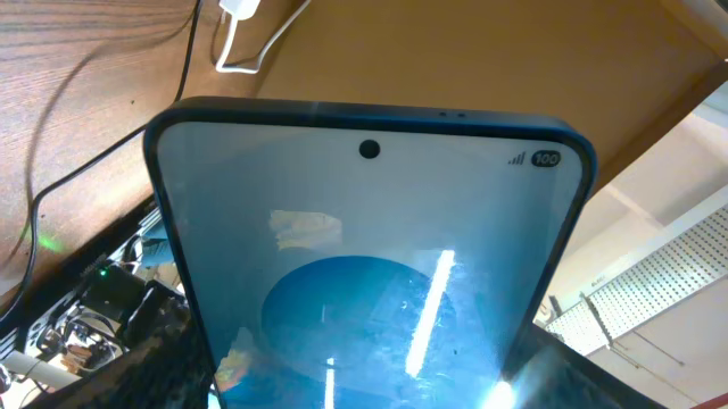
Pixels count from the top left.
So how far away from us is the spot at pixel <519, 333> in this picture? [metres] The depth is 0.087 m.
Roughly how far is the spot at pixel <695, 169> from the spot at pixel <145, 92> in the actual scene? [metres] My estimate is 2.910 m.
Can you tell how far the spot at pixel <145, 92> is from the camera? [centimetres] About 39.1 cm.
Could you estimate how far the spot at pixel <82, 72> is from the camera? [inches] The camera is 11.2 in from the spot at pixel <82, 72>.
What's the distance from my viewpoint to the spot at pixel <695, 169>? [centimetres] Roughly 223.0 cm.
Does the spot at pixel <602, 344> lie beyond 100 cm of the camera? Yes.
